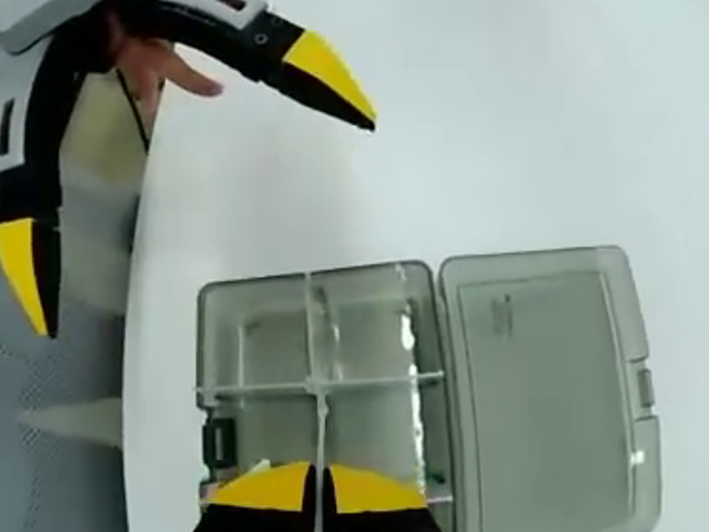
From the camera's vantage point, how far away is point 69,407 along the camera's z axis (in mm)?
219

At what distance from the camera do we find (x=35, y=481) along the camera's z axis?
18.0 cm

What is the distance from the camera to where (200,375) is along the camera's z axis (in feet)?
0.572

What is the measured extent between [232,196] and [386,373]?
15.6 centimetres

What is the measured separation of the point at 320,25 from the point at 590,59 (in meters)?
0.256

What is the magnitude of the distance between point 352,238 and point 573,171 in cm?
16.5

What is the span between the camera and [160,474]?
7.83 inches

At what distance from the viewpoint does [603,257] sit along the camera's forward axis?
19.4 cm

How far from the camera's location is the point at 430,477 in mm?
185

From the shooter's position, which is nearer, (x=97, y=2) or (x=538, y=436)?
(x=97, y=2)

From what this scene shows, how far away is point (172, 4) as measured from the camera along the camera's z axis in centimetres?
13.0

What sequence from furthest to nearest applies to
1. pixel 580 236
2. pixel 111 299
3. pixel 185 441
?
pixel 111 299
pixel 580 236
pixel 185 441

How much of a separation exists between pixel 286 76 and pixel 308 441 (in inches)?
7.04

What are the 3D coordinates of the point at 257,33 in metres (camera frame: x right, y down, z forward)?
(-0.037, -0.094, 0.139)

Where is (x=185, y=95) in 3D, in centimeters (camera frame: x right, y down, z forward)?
(-14.7, -15.4, 31.3)

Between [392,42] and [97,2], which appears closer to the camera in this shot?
[97,2]

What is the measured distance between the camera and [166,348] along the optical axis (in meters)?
0.229

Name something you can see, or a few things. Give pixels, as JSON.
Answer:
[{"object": "thin clear plastic divider", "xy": [318, 337]}]
